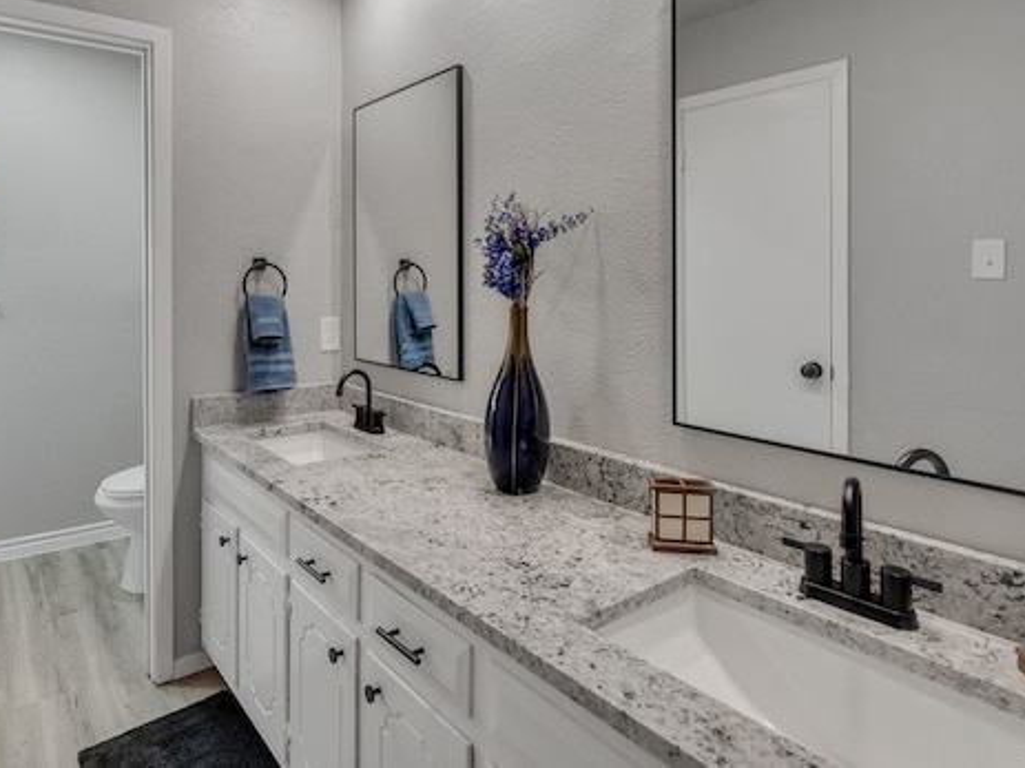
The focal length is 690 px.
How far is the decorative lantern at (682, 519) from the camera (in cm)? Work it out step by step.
Endpoints: (682, 476), (682, 552)
True size ≈ 14.3 cm
Apparent size = 552 − 476 = 76 px
Depth = focal length × true size / apparent size = 690 × 14.3 / 76 = 129.8 cm
